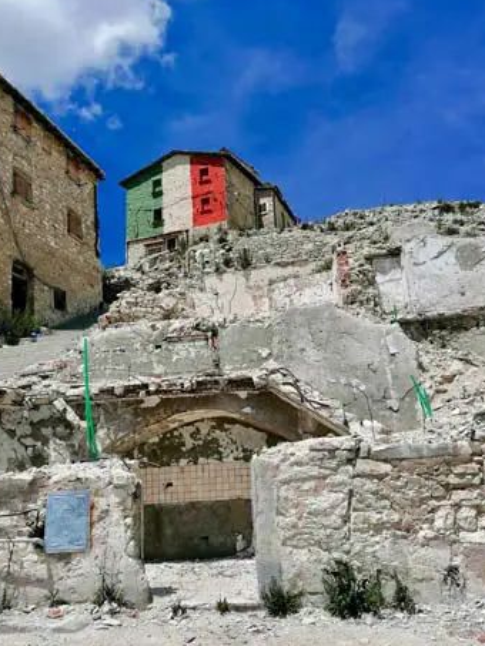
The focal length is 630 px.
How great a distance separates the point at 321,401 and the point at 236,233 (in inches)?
608

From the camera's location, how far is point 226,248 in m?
24.5

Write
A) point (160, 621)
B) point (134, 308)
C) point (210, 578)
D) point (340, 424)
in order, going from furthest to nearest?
point (134, 308) → point (340, 424) → point (210, 578) → point (160, 621)

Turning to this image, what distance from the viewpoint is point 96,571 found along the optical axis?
6311 mm

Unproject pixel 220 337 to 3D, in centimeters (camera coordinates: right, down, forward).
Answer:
(-46, 30, 1314)

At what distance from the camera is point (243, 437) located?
45.3 ft

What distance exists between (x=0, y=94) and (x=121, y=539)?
830 inches

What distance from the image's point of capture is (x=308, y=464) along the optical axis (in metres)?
6.50

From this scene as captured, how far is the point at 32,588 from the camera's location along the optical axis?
6366 millimetres

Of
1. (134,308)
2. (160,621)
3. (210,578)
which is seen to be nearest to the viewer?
(160,621)

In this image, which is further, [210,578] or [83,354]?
[83,354]

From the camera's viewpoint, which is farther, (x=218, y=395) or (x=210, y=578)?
(x=218, y=395)

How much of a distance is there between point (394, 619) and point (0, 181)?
68.2ft

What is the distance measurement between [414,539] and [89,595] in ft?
10.7

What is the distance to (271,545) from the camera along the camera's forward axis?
20.8 ft

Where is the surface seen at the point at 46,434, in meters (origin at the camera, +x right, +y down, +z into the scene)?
(-3.76, 2.13, 12.06)

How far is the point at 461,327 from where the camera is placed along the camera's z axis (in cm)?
1376

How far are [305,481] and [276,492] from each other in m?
0.33

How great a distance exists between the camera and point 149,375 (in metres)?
12.8

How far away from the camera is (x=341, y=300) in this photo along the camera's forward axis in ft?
58.9

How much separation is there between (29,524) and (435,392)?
27.4 feet

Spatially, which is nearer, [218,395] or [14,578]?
[14,578]

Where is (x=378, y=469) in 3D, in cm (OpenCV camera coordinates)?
(137, 148, 638)
